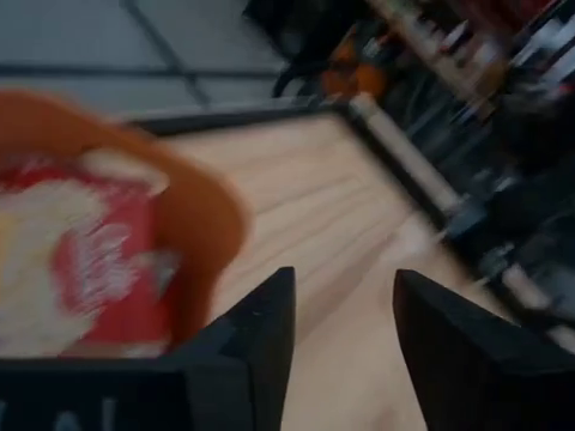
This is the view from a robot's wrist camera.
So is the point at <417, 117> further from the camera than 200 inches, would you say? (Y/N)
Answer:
N.
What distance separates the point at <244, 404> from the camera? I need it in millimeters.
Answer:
Maybe 53 millimeters.
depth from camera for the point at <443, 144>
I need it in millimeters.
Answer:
Estimated at 3212 millimeters.
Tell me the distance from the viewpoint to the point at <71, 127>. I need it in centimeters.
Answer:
Looks like 26.2 centimeters.
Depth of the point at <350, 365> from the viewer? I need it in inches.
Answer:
15.9 inches.
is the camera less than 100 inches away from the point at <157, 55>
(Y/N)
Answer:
Y.
